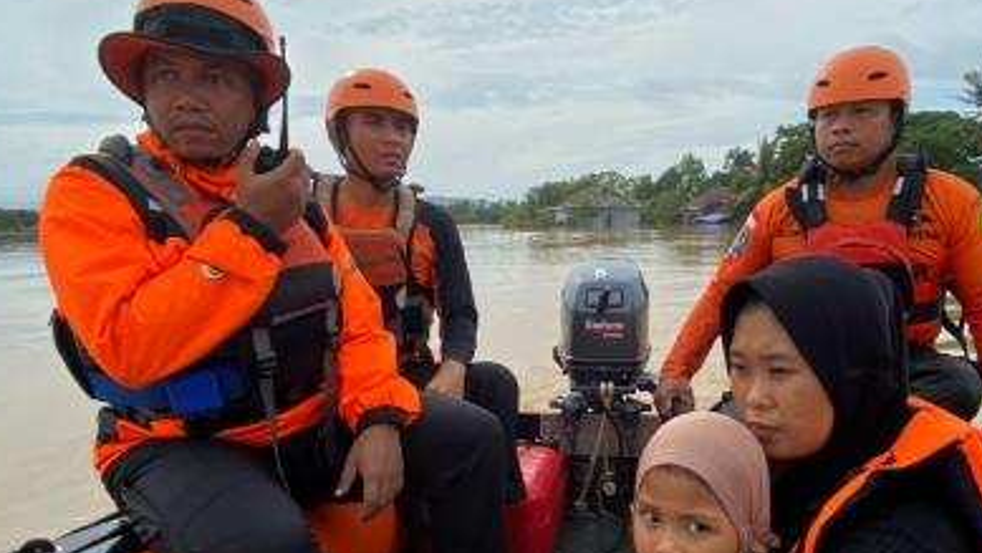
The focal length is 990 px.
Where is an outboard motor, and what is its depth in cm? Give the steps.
Pixel: (604, 367)
Edge pixels: (604, 258), (604, 503)
Size in the image = 503 − 258 = 245 px
Physical size ≈ 67.6 cm
Distance from the camera = focal length × physical size / size in the image = 990 × 67.6 / 245 = 273.2 cm
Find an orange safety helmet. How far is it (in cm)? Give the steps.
Pixel: (195, 29)
Edge pixels: (107, 36), (271, 34)
Size in the image = √((271 − 107)² + (36 − 34)²) = 164 px
Physical size ≈ 26.0 cm
Distance from the camera = focal length × physical size / size in the image = 990 × 26.0 / 164 = 157.0 cm
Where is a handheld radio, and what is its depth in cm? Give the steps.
Pixel: (283, 130)
Edge pixels: (271, 170), (281, 36)
Size in the image = √((281 − 271)² + (170 − 36)²) = 134 px
Physical size ≈ 21.5 cm
Distance from the camera = focal length × physical size / size in the image = 990 × 21.5 / 134 = 158.8 cm
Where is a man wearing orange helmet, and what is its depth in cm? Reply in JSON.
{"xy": [253, 357], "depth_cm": 153.8}
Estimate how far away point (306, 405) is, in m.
1.67
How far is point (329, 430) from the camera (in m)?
1.66
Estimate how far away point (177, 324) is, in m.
1.40
